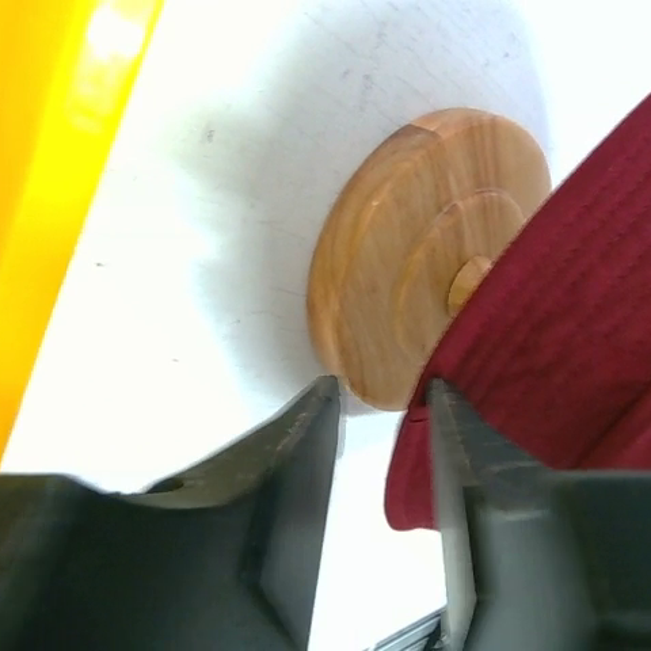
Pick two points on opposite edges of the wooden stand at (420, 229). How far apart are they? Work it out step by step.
Physical span: about 13.3 cm
Edges: (327, 367), (496, 117)
Span in pixels = sqrt((496 - 327)^2 + (367 - 117)^2) = 302 px
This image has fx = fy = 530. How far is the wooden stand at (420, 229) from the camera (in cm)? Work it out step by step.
Depth = focal length * physical span / span in pixels = 530 * 13.3 / 302 = 23.3 cm
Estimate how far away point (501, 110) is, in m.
0.262
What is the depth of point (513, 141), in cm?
24.6
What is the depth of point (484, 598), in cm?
5.7
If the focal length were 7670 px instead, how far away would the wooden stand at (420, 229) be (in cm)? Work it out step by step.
Depth = focal length * physical span / span in pixels = 7670 * 13.3 / 302 = 337.8 cm
